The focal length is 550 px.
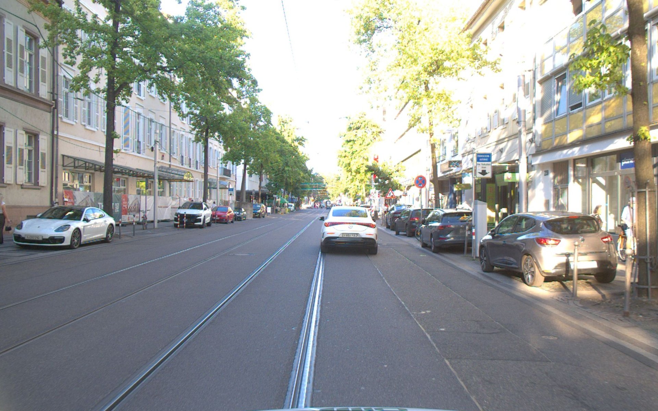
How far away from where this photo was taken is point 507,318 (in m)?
7.80

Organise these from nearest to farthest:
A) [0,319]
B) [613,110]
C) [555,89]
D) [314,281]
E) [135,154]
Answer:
[0,319] → [314,281] → [613,110] → [555,89] → [135,154]

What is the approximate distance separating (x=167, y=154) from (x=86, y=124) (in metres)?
15.7

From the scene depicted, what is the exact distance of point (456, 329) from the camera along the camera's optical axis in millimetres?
7061

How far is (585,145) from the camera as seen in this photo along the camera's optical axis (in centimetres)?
1849

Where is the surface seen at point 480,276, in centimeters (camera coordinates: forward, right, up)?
(1288, 339, -164)

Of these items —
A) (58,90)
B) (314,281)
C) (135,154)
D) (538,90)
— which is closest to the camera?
(314,281)

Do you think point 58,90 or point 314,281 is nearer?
point 314,281

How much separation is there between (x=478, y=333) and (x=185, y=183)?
5028 centimetres

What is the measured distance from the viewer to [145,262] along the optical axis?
1491 centimetres

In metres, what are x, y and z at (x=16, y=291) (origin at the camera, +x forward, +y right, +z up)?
(9.99, -5.74, -1.53)

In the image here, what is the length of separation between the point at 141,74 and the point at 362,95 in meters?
10.1

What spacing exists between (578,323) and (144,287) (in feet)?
24.6

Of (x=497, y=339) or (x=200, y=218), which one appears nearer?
(x=497, y=339)

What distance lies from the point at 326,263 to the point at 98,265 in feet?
19.1

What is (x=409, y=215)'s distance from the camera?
29.2m

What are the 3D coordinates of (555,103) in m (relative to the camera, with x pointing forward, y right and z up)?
(21.60, 8.62, 3.67)

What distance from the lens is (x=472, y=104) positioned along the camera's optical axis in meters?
34.5

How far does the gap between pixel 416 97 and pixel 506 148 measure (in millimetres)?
6197

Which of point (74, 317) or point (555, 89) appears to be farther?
point (555, 89)

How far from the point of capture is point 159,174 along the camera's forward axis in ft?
137

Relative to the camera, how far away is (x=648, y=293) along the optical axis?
28.3ft

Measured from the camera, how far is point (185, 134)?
178ft
